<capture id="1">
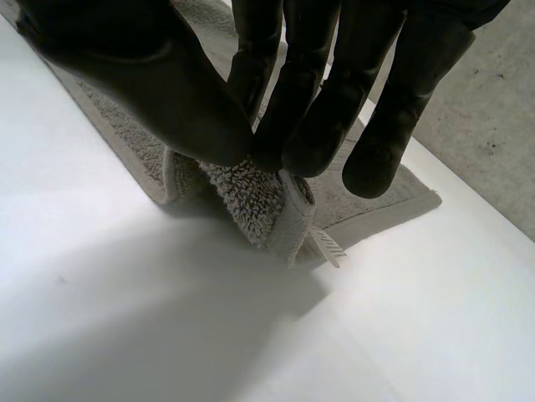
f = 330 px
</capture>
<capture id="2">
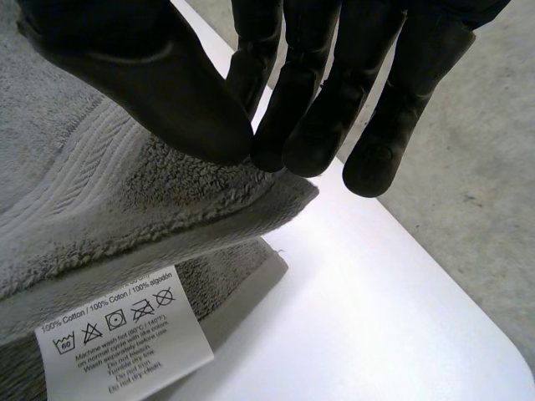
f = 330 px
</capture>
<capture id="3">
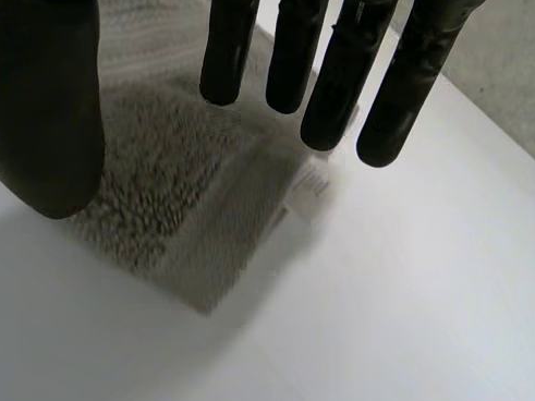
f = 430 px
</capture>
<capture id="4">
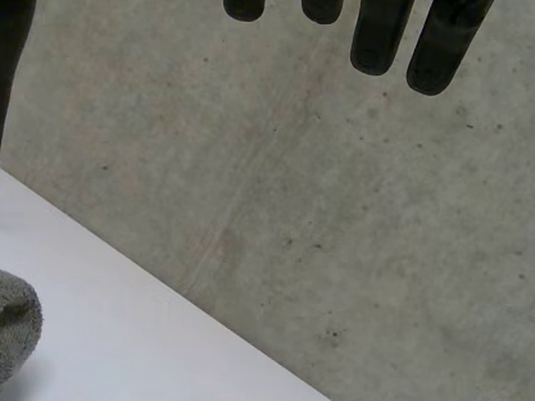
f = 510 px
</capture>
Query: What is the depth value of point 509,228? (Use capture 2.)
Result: 48.8 centimetres
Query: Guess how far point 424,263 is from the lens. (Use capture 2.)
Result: 50.2 centimetres
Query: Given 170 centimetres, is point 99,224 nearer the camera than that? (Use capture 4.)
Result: yes
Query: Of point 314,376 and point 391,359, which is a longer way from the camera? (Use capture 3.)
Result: point 391,359
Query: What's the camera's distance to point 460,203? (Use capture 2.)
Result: 51.5 centimetres
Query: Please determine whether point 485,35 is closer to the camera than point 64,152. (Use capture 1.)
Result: no
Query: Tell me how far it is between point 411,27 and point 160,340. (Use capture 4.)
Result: 49.2 centimetres
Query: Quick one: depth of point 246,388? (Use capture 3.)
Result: 16.2 centimetres
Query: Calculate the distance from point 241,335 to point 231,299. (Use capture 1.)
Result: 1.9 centimetres
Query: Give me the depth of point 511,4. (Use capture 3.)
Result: 52.1 centimetres
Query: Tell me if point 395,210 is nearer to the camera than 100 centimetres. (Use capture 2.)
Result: yes
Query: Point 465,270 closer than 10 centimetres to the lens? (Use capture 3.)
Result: no
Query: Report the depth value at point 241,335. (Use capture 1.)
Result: 16.1 centimetres
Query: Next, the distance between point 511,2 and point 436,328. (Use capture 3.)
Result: 45.8 centimetres
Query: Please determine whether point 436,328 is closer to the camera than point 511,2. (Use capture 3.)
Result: yes
